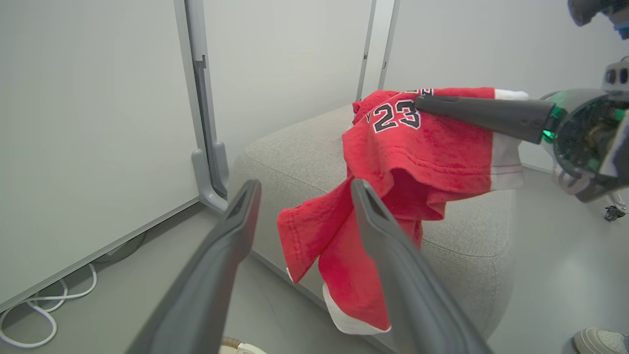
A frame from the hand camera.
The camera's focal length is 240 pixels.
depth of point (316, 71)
1103 millimeters

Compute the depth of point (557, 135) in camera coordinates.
125 millimeters

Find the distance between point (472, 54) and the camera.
1136 millimeters

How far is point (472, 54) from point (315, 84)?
774 millimeters

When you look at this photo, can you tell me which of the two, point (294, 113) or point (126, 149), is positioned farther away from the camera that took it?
Point (294, 113)

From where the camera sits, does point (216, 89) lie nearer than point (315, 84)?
Yes

